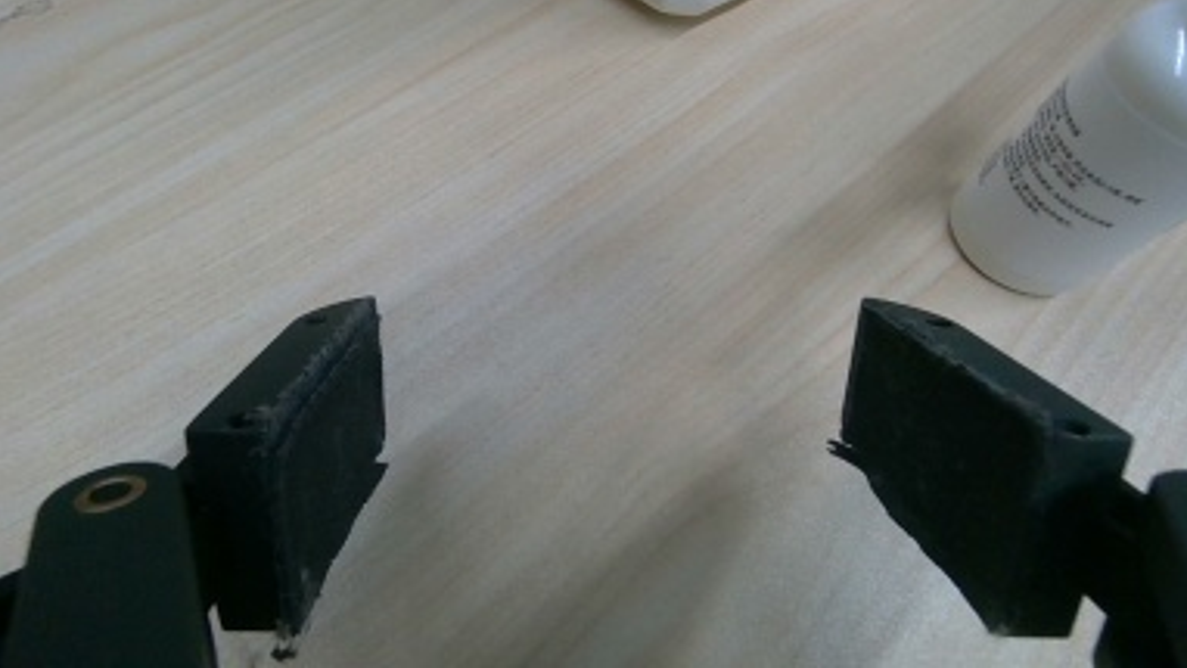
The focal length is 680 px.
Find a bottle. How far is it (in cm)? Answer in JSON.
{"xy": [1098, 178], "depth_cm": 11.3}
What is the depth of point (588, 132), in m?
0.155
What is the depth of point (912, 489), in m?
0.084
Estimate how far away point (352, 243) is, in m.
0.137
